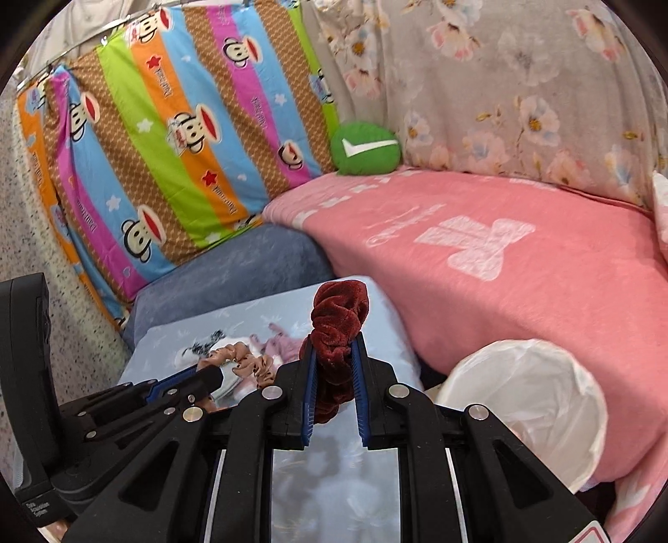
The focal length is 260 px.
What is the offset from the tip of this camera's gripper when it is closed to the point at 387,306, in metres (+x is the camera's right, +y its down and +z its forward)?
(0.097, 0.012, 0.360)

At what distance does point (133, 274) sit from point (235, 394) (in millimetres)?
844

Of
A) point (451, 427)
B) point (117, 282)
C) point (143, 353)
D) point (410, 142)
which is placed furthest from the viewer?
point (410, 142)

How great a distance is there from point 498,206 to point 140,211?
1226mm

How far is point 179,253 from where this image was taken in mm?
943

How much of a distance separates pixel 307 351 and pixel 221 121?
1.080 metres

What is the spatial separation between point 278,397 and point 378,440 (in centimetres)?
3.3

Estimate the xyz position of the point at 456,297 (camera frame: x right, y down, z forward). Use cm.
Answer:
(20.8, 2.7, 41.2)

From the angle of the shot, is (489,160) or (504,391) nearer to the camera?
(504,391)

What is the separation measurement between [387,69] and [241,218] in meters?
0.953

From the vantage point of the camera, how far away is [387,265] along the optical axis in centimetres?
54.5

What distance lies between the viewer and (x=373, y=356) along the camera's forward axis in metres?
0.385

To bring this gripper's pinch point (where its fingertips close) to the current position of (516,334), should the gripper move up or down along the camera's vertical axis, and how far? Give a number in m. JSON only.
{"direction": "down", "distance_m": 0.046}

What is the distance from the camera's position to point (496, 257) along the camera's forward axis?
0.432 metres

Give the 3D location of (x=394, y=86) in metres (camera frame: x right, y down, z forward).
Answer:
(0.263, -0.869, 0.892)

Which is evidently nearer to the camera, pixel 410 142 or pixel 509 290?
pixel 509 290

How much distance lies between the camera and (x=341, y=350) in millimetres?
107

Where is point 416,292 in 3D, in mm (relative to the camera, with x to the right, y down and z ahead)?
(160, 22, 496)

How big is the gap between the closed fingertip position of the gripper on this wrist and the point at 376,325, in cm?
32.2

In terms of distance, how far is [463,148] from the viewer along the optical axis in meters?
0.869

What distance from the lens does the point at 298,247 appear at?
2.834 feet

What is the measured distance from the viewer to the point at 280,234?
956 mm

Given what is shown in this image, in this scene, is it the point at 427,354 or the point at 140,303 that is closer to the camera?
the point at 427,354

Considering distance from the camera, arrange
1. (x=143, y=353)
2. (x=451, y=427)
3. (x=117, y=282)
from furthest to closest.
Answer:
(x=117, y=282), (x=143, y=353), (x=451, y=427)

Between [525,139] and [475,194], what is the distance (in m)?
0.320

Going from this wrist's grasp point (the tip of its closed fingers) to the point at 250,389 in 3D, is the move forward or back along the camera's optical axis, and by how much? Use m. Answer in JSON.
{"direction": "forward", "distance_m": 0.231}

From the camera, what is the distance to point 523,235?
1.507 feet
